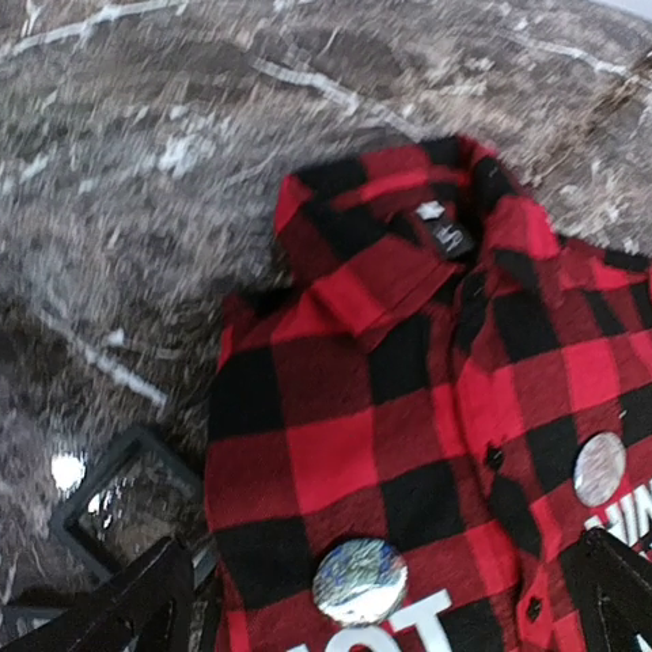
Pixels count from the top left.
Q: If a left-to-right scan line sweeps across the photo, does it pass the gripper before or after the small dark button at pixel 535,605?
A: before
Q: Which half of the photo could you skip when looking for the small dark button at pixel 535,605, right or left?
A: left
